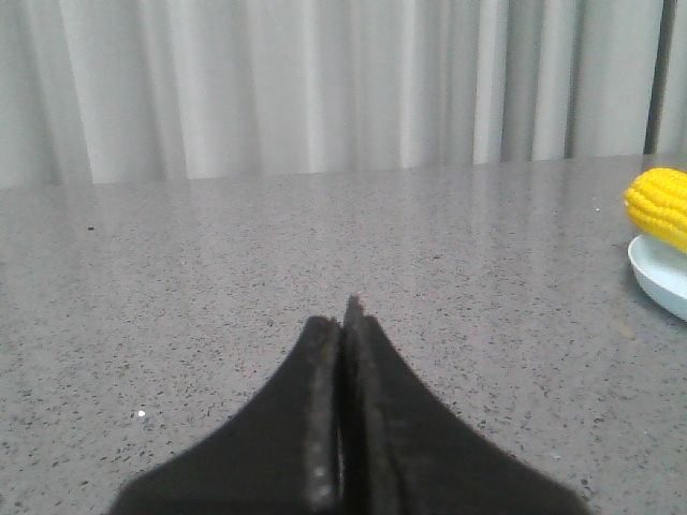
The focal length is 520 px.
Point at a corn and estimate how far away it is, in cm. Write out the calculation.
Position in the image: (657, 195)
Edges: (655, 168), (655, 236)
Span in pixels = 236 - 168 = 68 px
Actual span ≈ 5.3 cm
Depth = focal length · actual span / span in pixels = 520 · 5.3 / 68 = 40.5 cm
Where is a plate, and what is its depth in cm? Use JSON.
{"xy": [659, 265], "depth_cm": 37.9}
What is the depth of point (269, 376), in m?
0.283
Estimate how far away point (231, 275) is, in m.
0.412
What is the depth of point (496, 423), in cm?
24.2
